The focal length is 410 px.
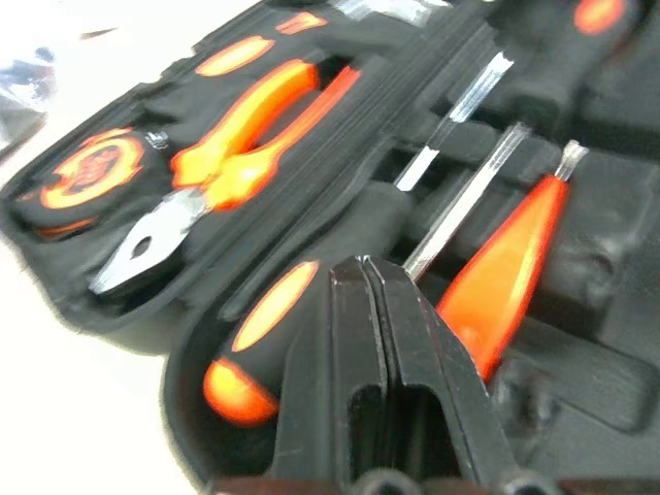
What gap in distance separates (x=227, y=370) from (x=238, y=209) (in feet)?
0.181

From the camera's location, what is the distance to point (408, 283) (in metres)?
0.079

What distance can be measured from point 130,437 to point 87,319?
3.7 cm

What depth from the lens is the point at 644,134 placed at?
0.424 feet

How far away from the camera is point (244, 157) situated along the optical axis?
0.152 metres

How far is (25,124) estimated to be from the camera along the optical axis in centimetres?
25.3

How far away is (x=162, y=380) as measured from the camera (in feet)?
0.331

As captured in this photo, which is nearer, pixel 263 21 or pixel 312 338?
pixel 312 338

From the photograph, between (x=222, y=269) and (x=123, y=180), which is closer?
(x=222, y=269)

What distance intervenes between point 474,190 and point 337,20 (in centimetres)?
14.1

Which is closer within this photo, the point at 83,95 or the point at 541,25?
the point at 541,25

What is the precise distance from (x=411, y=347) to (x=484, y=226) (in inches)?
2.61

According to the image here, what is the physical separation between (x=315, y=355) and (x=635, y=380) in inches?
3.12

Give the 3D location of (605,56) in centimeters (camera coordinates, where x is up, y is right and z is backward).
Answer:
(7.0, 10.1, -14.6)

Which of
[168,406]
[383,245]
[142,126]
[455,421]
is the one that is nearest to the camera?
[455,421]

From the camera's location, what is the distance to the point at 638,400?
0.090m

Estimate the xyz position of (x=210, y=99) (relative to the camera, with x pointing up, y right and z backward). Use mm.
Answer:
(70, -55, -191)

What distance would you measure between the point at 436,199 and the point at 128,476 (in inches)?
4.59

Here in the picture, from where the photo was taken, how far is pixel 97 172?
0.167 m

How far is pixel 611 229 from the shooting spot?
10.3 centimetres

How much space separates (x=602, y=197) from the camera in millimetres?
111

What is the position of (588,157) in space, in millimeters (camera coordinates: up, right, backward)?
(28, 79, -122)

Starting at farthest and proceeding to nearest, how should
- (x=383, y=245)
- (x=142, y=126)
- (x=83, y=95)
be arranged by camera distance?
(x=83, y=95), (x=142, y=126), (x=383, y=245)
